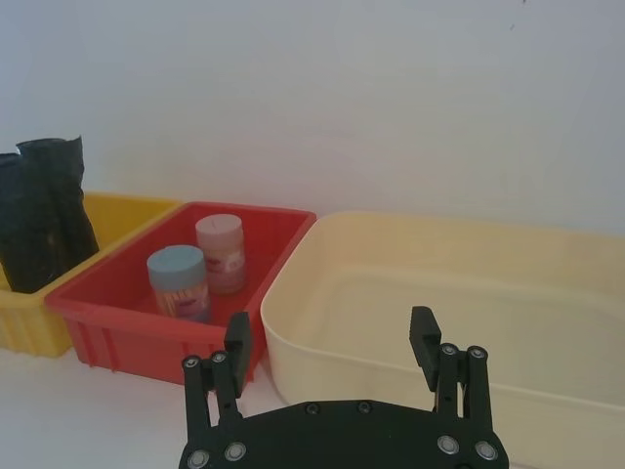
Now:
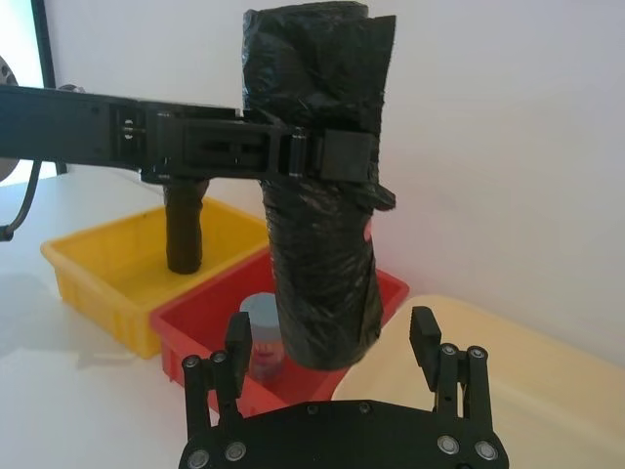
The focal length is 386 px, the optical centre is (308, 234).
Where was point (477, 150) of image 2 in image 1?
[340, 69]
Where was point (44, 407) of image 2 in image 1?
out of view
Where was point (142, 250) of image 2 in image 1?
hidden
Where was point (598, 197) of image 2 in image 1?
[447, 84]
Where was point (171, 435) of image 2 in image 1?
[104, 412]
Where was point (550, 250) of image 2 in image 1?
[424, 144]
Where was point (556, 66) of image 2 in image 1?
out of view
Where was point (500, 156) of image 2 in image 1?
[361, 69]
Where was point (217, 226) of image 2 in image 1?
[108, 216]
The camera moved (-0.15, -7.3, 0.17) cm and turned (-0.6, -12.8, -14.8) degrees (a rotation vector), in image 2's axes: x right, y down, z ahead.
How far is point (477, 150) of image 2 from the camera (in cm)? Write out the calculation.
Match in image 1: (340, 69)
Lens distortion: small
Corrected for the turn = (340, 69) rotated by (0.6, 12.8, 14.8) degrees = (475, 81)
Disparity in y = 81 - 150 = -69 px
Pixels from centre = 81 - 234 = -153 px
Depth = (focal length * move down - pixels from centre * move ahead) / disparity = (386 * (-7.3) - (-153) * 0.17) / (-69) = (-2817.8 - (-26.01)) / (-69) = -2791.79 / (-69) = 40.5 cm
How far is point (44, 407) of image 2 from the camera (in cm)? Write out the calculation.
Match in image 1: out of view, so can't triangulate
Depth: about 33.9 cm
